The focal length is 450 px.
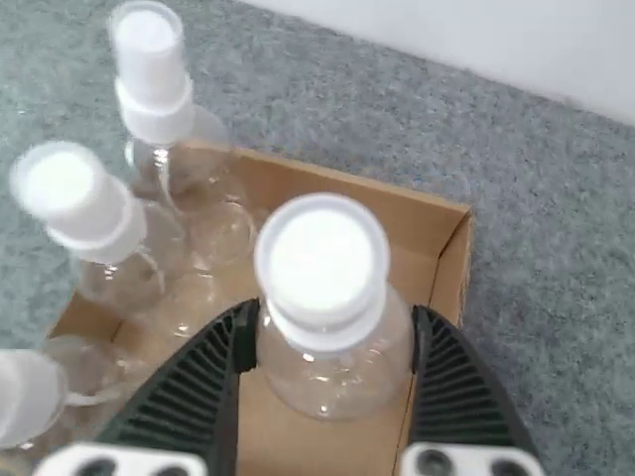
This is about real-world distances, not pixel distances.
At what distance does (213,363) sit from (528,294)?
231mm

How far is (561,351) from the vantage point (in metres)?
0.26

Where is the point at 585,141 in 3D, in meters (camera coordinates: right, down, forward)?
(0.193, -0.073, 0.335)

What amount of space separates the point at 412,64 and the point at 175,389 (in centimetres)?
34.0

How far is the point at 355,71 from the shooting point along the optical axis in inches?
14.29

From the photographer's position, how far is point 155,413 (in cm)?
8.7

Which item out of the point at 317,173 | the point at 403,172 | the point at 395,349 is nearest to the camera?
the point at 395,349

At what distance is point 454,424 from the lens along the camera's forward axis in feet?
0.28

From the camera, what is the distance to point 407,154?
1.066 ft

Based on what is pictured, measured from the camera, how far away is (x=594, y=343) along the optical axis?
0.27 meters

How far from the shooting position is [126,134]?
326 mm

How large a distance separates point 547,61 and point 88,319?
1.118 ft

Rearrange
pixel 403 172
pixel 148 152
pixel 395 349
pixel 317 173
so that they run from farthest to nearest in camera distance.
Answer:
pixel 403 172 > pixel 317 173 > pixel 148 152 > pixel 395 349

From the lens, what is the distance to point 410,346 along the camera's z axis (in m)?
0.12

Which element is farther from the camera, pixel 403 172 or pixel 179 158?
pixel 403 172

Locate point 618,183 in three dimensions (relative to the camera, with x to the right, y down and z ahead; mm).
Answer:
(207, -39, 318)

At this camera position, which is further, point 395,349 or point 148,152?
point 148,152

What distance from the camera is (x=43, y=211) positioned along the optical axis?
0.365ft

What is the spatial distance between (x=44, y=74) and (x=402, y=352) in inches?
14.77

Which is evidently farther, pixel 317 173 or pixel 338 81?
pixel 338 81

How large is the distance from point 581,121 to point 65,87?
0.40 meters

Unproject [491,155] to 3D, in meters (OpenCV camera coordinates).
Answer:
(0.120, -0.061, 0.326)

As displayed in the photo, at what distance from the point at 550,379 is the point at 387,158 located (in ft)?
0.57
